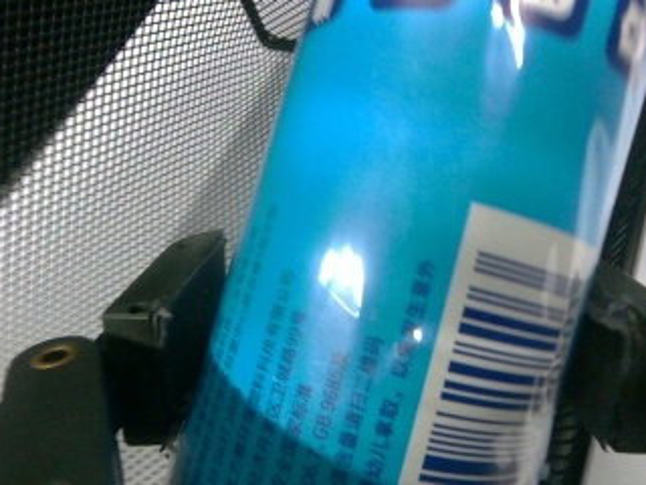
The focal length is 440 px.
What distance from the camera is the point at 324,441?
49 mm

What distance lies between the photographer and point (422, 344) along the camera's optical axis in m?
0.048

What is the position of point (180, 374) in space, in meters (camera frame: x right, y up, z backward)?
(-0.023, -0.021, -0.070)

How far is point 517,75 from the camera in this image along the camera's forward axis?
1.82 inches

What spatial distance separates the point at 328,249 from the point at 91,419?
34 mm

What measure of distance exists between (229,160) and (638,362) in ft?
0.615

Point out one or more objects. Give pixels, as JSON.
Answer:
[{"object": "mesh", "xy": [53, 160]}]

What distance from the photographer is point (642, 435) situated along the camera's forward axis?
0.221 ft

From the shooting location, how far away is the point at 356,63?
0.051 meters

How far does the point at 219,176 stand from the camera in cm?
21.5

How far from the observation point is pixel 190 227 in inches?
8.51

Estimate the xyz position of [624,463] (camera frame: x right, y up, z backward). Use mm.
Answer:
(83, -61, -119)

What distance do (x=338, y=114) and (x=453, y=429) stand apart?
0.127ft

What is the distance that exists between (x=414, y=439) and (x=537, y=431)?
21 mm

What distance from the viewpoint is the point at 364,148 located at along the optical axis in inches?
1.96
